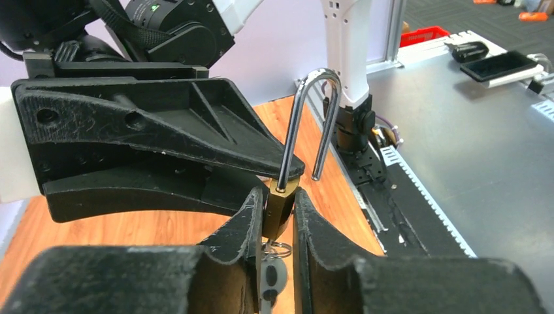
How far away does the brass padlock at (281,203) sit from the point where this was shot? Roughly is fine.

5 inches.

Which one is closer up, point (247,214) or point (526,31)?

Point (247,214).

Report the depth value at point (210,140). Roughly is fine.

5 inches.

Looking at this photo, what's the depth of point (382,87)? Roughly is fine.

30 inches.

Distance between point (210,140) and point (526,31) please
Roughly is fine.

126 inches.

